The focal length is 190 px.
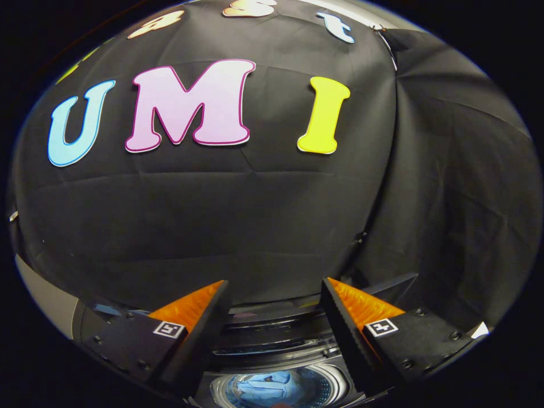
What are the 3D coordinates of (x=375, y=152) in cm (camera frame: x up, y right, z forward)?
(24.3, 41.5, 64.3)

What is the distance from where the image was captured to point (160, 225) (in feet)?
1.67

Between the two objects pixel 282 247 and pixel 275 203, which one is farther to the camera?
pixel 282 247

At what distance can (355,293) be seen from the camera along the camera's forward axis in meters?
0.11

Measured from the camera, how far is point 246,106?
452 millimetres

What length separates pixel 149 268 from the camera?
54.5cm

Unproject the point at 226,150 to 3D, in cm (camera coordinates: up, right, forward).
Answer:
(17.3, -12.7, 49.2)

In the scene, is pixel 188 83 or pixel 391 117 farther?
pixel 391 117

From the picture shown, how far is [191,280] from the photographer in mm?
623

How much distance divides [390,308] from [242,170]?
1.688 ft

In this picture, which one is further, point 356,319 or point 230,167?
point 230,167

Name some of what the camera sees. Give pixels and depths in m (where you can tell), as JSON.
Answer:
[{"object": "top-loading washing machine", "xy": [273, 340]}, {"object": "black cloth booth wall", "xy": [251, 226], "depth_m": 0.614}]

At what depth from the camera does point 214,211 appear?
1.813 ft

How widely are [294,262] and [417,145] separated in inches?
29.36

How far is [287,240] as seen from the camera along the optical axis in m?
0.68

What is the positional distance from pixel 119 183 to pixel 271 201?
1.624ft

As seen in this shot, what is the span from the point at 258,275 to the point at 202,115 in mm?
690

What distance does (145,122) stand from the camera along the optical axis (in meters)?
0.37
